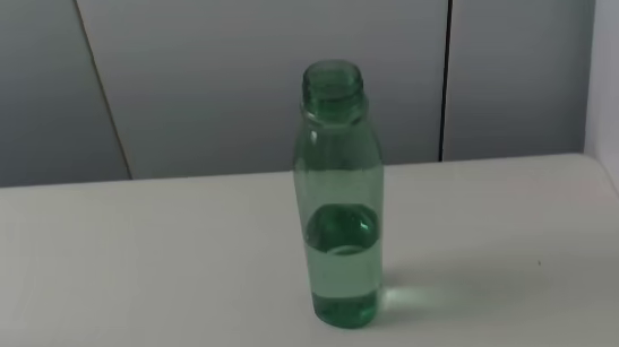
| camera range to the bottle | 49.5 cm. |
| the bottle span across | 6.3 cm. |
